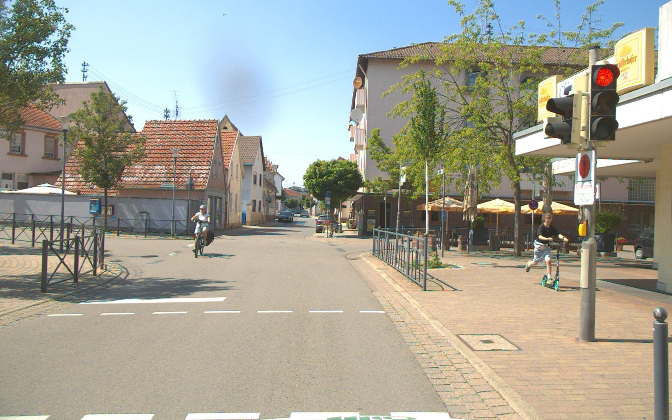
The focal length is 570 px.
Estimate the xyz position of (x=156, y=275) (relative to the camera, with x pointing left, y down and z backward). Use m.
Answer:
(4.60, 1.64, -14.04)

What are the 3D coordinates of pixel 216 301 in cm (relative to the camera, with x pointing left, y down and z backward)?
(207, 149, -934)

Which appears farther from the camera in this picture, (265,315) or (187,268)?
(187,268)

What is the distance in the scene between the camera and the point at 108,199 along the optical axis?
34150mm

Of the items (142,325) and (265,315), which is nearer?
(142,325)

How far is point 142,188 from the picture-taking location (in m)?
37.9

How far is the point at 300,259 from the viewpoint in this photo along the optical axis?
18.4 metres

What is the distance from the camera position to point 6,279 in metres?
12.0

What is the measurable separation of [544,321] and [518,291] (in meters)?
2.80

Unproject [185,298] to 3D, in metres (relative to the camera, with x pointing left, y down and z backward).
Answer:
(2.76, 1.54, -9.99)

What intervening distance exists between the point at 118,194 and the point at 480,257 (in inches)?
1114

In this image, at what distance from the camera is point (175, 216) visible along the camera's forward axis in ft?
109

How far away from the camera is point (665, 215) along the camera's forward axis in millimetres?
10843

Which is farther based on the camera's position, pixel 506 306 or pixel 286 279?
pixel 286 279

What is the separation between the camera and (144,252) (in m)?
20.9

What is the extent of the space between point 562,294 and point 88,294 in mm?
8682

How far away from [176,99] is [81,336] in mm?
37801

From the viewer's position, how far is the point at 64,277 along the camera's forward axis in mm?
12851

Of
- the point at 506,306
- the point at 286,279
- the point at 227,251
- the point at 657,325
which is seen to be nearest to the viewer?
the point at 657,325

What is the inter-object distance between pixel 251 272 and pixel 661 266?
29.9 feet

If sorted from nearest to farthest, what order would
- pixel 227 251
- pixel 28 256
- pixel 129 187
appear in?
1. pixel 28 256
2. pixel 227 251
3. pixel 129 187

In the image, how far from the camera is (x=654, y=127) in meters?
8.99

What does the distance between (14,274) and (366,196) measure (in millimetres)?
29150
